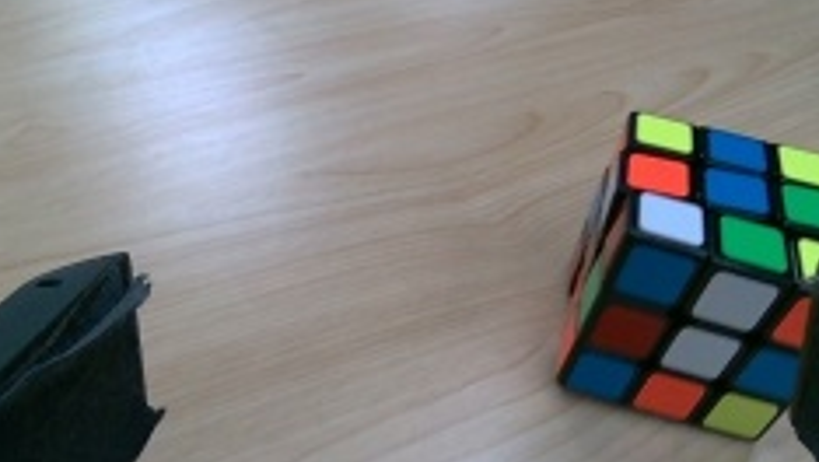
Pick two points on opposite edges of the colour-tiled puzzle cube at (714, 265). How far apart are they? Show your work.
Real size ≈ 7.5 cm
Endpoints: (672, 417), (751, 137)
Apparent size = √((751 - 672)² + (417 - 137)²) = 291 px
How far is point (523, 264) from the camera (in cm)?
23.9
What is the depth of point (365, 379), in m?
0.205
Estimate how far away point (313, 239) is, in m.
0.239
